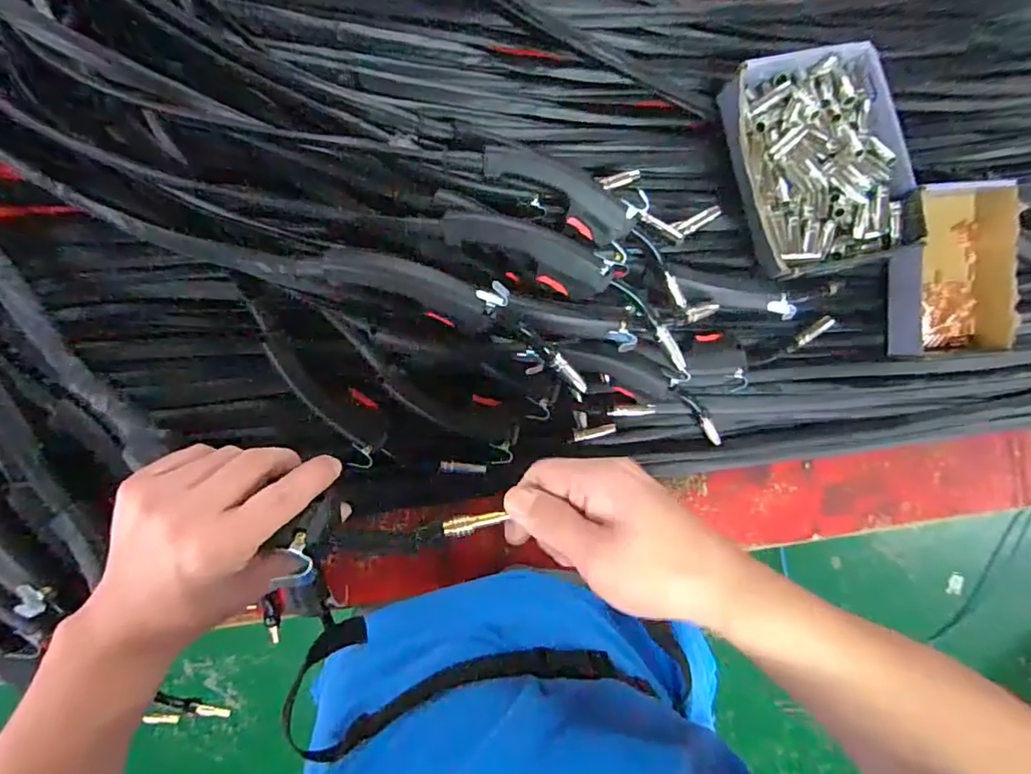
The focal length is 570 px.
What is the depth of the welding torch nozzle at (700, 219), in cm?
62.3
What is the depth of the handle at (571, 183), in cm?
57.3
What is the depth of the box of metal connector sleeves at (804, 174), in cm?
65.1
